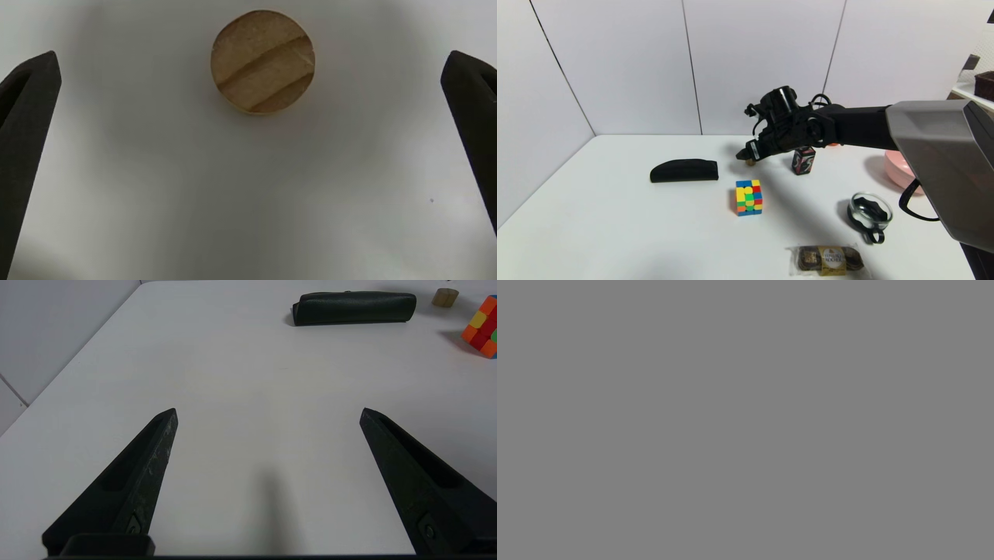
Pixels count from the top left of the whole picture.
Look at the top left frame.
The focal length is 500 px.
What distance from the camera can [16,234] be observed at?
9.1cm

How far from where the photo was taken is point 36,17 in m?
0.179

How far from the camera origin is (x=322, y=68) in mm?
183

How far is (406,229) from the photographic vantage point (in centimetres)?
18.3

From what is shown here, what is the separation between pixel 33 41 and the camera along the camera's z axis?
0.179m

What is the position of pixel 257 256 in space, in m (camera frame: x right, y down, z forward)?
(0.002, 0.040, 0.181)

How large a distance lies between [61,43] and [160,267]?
89 millimetres

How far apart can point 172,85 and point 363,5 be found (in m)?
0.075

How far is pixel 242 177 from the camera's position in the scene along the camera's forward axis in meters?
0.181

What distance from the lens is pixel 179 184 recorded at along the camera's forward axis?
0.591 ft

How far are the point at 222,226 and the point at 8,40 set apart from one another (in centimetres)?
10.5

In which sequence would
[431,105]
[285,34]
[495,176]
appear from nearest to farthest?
[495,176] → [285,34] → [431,105]

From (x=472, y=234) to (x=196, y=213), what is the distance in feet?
0.314

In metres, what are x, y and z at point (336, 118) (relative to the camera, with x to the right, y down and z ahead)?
(0.031, -0.008, 0.182)

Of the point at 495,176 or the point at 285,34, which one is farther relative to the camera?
the point at 285,34

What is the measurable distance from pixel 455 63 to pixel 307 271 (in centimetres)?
9.4

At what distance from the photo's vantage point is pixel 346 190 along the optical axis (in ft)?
0.597

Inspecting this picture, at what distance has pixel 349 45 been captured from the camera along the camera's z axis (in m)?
0.183

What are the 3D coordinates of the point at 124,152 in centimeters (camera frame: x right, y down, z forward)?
(-4.5, 0.4, 18.0)

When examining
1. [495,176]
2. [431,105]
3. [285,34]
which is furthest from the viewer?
[431,105]

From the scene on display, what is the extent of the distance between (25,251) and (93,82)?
0.065m

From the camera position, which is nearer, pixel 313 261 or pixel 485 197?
pixel 485 197

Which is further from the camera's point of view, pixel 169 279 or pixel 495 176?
pixel 169 279
